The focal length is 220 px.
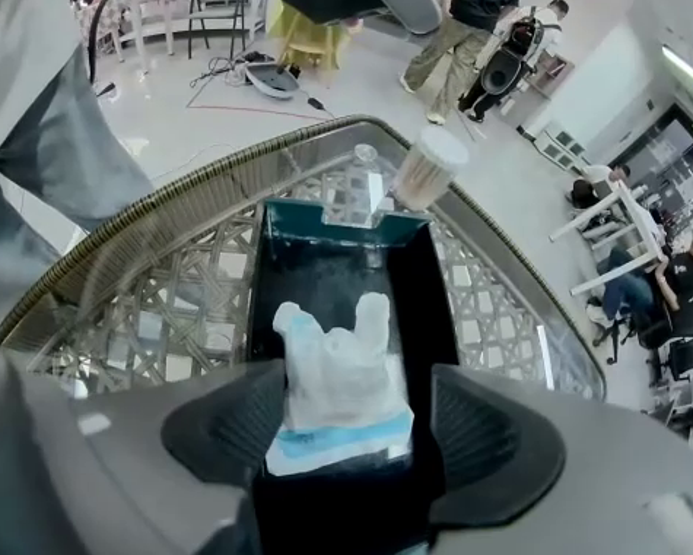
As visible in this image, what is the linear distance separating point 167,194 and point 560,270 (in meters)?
2.214

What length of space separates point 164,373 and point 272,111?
156.6 centimetres

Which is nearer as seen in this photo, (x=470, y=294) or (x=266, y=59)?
(x=470, y=294)

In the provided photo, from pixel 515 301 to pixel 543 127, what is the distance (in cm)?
389.9

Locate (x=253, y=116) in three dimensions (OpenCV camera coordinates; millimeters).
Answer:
(-597, -989, 1108)

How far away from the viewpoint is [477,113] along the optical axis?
1862 mm

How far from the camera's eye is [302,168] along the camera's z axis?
0.770ft

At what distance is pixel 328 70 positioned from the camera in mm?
1536

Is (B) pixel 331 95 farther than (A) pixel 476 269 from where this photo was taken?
Yes

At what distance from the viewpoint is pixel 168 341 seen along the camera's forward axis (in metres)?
0.143

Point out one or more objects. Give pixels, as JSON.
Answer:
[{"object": "box", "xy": [423, 282]}]

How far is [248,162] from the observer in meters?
0.204

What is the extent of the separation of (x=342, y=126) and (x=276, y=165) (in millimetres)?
116

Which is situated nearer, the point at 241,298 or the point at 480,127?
the point at 241,298

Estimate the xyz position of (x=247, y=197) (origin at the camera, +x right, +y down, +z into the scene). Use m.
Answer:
(-0.101, -0.079, 0.203)

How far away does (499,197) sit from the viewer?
56.13 inches

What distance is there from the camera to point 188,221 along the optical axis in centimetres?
17.7

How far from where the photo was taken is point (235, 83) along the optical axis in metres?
1.182
